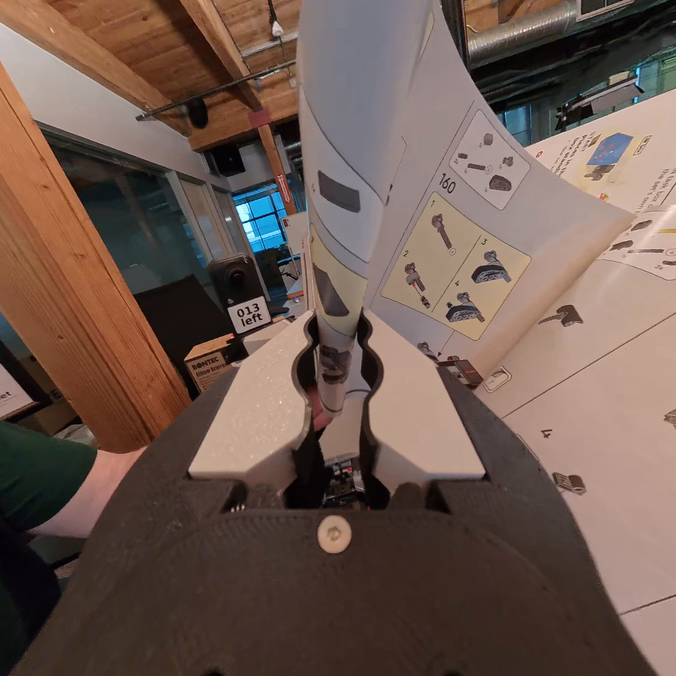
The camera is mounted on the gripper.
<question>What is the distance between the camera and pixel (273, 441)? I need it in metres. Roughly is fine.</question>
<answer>0.07 metres</answer>
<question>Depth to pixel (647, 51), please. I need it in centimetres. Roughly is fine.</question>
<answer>457 centimetres</answer>
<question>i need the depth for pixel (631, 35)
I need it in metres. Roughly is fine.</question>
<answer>4.43 metres</answer>
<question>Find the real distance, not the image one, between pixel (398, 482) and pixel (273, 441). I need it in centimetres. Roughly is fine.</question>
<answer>3 centimetres</answer>
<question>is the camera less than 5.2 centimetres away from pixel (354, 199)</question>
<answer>No</answer>
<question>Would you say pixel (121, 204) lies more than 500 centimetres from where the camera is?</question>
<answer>No</answer>
